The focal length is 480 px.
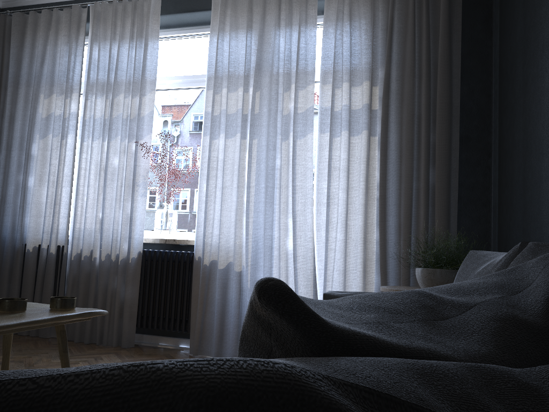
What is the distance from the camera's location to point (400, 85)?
3.25 metres

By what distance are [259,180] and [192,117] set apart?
41.7 inches

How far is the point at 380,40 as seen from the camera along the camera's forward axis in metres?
3.31

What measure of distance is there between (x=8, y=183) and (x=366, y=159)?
3.03 meters

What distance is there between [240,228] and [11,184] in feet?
7.08

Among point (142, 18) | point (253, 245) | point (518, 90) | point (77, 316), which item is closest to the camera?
point (77, 316)

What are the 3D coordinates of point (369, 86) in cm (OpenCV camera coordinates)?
(66, -88, 330)

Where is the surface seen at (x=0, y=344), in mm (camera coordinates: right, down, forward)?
(-2004, 955, 3481)

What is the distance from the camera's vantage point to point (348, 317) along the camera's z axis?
466 mm

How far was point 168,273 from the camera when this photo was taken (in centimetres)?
363

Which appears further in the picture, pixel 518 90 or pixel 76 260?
pixel 76 260

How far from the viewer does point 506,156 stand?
276 cm

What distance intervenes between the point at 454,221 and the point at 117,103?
2.70 metres

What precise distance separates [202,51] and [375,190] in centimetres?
203

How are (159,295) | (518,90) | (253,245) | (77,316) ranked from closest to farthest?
(77,316), (518,90), (253,245), (159,295)

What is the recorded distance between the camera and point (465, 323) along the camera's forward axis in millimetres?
502

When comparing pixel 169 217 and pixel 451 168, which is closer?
pixel 451 168

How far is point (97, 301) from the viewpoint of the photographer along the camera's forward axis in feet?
12.1

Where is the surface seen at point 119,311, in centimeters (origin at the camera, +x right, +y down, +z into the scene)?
(-118, 75, 360)

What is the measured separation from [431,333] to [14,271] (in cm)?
417

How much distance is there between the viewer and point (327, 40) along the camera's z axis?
3.42m

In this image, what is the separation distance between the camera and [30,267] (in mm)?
3888

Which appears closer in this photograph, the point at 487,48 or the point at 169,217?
the point at 487,48
